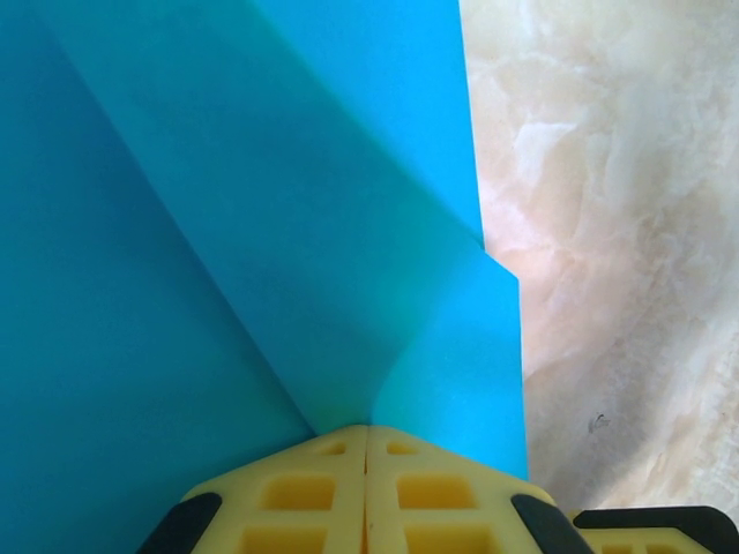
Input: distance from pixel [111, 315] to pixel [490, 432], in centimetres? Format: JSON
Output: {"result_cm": 9.3}
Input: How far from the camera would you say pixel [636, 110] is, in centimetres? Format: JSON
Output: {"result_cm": 12.0}
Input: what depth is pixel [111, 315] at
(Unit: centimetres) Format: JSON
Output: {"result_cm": 6.0}
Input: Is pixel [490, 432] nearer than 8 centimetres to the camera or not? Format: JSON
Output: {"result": false}
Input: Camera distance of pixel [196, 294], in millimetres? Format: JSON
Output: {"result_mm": 66}
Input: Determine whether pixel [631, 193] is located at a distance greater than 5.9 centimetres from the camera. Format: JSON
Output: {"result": true}
